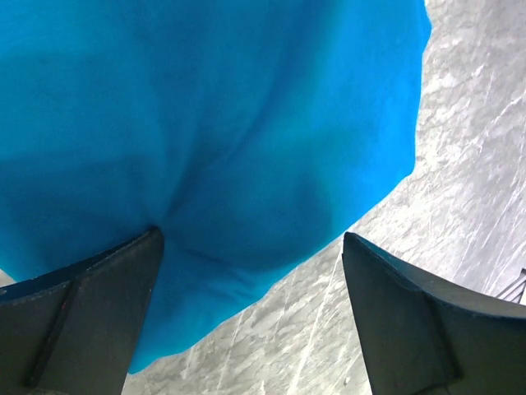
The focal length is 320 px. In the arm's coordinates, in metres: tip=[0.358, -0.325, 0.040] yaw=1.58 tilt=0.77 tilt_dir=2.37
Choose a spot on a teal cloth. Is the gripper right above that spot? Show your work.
Teal cloth: at (247, 123)
Spot straight below the gripper: (226, 220)
Error right in the image ≈ 0.013 m
Error up in the image ≈ 0.049 m
Image right, in the arm's axes = (cos(yaw), sin(yaw)) = (cos(1.58), sin(1.58)) = (-0.009, 1.000)
Image up, in the arm's axes = (-sin(yaw), cos(yaw)) = (-1.000, -0.009)
Move = error right × image right + error up × image up = 0.013 × (-0.009, 1.000) + 0.049 × (-1.000, -0.009) = (-0.049, 0.013) m
Target = tip + move = (0.358, -0.325) + (-0.049, 0.013) = (0.309, -0.312) m
Length of the move = √((-0.049)² + 0.013²) = 0.051 m
Lined up (within 0.02 m)? 0.051 ≥ 0.02, so no
